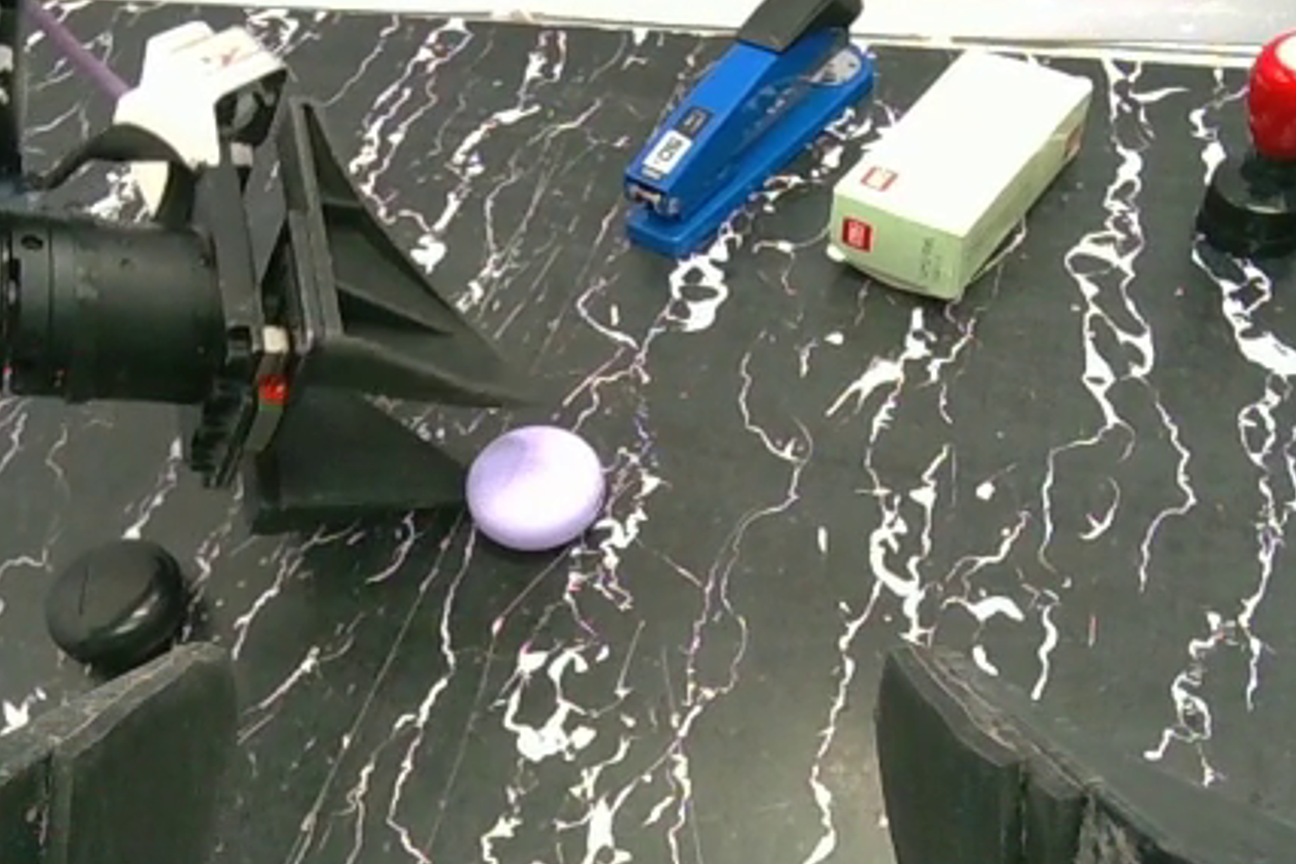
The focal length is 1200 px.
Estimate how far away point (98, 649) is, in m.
0.416
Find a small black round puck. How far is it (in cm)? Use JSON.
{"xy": [120, 606], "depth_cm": 41.8}
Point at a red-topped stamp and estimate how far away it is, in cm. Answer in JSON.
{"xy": [1288, 111], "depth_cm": 41.6}
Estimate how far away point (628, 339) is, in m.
0.484
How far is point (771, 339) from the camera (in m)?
0.473
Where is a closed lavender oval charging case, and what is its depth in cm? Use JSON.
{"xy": [536, 488], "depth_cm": 42.3}
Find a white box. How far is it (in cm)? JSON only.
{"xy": [959, 171], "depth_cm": 45.8}
